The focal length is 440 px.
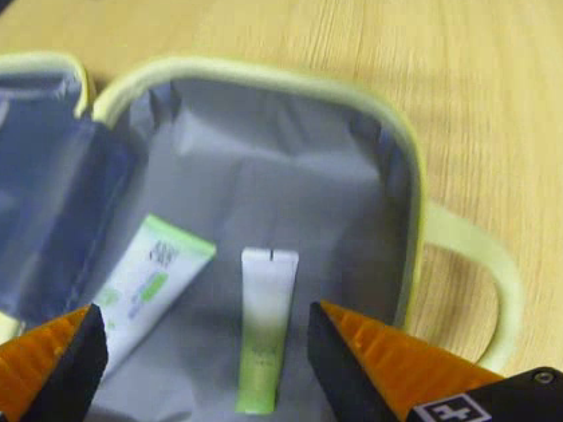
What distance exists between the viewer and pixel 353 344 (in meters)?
0.128

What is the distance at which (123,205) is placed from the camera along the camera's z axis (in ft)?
1.004

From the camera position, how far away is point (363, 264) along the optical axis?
284 millimetres

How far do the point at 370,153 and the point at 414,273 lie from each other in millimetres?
105

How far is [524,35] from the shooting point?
1.185 feet

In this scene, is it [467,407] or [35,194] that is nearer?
[467,407]

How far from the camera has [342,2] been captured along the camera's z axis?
0.393 metres

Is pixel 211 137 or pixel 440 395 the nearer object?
pixel 440 395

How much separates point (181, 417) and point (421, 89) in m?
0.342

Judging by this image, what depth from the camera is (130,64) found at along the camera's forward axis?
38.8 cm

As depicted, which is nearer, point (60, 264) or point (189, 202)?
point (60, 264)

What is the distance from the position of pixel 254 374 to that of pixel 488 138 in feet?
0.882

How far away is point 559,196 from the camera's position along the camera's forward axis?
11.97 inches

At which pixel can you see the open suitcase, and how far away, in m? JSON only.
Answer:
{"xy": [138, 243], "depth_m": 0.294}

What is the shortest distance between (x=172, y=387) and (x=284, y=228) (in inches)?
5.74

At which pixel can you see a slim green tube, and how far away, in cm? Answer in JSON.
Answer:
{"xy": [266, 326], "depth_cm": 26.8}

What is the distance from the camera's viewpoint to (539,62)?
349 millimetres

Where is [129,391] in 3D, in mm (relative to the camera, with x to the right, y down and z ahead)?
(-94, 145, 259)

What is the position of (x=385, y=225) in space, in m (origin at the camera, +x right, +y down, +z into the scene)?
(0.072, 0.013, 0.291)
